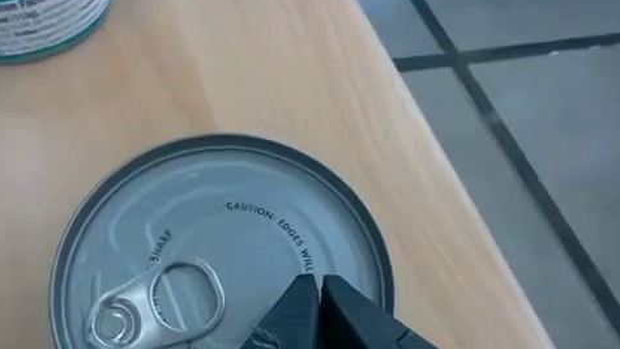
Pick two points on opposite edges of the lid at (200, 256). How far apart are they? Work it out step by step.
Physical span ~ 9.8 cm
Edge pixels: (51, 312), (357, 198)
Apparent span = sqrt((357 - 51)**2 + (312 - 198)**2) = 327 px
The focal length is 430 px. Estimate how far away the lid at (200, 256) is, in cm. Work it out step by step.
Distance from the camera = focal length * physical span / apparent span = 430 * 9.8 / 327 = 12.9 cm
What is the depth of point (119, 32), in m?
0.175
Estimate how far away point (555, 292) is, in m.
1.292
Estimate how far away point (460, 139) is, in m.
1.490
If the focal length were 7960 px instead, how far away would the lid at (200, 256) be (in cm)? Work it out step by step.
Distance from the camera = focal length * physical span / apparent span = 7960 * 9.8 / 327 = 238.6 cm
